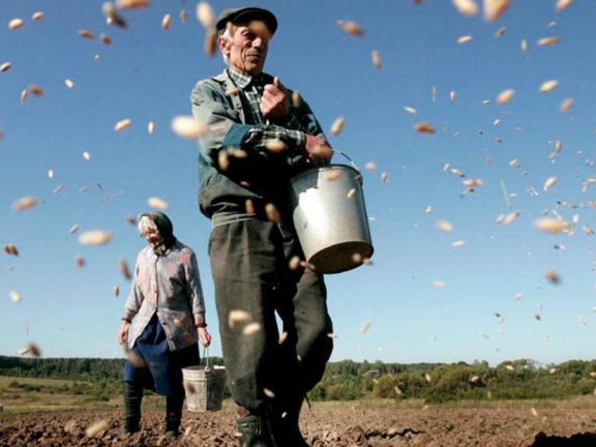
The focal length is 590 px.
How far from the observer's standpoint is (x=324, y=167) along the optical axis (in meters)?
3.01

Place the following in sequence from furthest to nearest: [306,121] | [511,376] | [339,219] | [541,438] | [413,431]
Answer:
[511,376], [413,431], [541,438], [306,121], [339,219]

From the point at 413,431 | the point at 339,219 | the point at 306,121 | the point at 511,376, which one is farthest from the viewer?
the point at 511,376

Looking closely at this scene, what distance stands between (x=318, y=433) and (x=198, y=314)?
7.46ft

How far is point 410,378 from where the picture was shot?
16873mm

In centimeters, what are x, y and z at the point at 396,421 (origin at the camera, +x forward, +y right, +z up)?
(808, 137, -274)

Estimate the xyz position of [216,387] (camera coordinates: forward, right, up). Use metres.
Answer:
(5.64, -0.77, -1.56)

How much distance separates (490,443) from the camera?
5083 millimetres

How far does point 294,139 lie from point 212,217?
2.20 ft

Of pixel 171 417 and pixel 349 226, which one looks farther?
pixel 171 417

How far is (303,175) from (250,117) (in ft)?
1.65

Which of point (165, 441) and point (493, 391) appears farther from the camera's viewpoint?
point (493, 391)

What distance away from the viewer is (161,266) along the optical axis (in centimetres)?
574

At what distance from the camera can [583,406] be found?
9482 mm

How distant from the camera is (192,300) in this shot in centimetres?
575

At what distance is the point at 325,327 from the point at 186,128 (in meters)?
1.24

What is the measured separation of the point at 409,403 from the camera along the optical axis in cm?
1283

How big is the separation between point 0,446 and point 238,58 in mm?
4693

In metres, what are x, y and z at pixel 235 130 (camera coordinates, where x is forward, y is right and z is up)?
(2.90, -0.31, 0.46)

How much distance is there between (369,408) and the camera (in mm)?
12141

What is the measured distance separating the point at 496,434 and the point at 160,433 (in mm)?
3461

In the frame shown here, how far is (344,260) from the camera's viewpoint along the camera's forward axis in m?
3.11

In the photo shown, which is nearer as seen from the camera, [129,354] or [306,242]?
[306,242]
